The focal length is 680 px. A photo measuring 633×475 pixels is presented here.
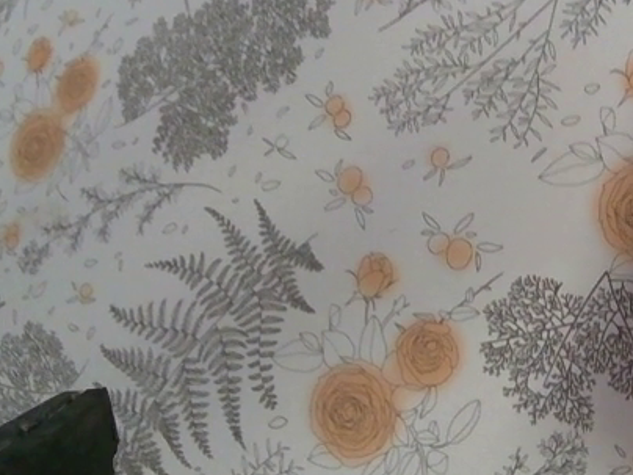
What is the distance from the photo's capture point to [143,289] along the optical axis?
35.2 centimetres

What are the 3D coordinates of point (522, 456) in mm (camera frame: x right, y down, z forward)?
(78, 83, 256)

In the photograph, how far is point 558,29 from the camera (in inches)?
10.51

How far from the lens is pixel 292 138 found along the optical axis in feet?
1.058

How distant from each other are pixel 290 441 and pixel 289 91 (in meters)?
0.159

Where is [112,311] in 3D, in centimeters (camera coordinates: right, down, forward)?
(-10.0, 3.6, 36.0)

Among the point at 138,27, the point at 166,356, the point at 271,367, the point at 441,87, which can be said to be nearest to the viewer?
the point at 441,87

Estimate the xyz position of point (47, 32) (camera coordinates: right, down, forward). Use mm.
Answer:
(-155, -120, 411)

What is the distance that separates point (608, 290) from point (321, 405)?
129mm

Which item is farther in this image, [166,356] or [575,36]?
[166,356]

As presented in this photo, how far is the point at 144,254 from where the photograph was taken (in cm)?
35.5

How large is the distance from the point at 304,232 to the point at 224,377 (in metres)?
0.075

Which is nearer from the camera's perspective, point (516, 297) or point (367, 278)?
point (516, 297)

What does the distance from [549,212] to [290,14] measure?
16.2 centimetres

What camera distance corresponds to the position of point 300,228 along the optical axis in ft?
1.032

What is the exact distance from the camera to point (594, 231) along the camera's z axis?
252mm

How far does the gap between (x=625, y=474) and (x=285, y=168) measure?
0.192 meters

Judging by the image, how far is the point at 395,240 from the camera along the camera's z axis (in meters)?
0.291

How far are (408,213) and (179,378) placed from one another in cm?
13.5

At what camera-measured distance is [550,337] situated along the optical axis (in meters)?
0.256

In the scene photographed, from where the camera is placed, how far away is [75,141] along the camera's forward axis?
15.27 inches

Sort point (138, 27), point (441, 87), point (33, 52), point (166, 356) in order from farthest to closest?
point (33, 52) → point (138, 27) → point (166, 356) → point (441, 87)

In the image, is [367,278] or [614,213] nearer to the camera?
[614,213]
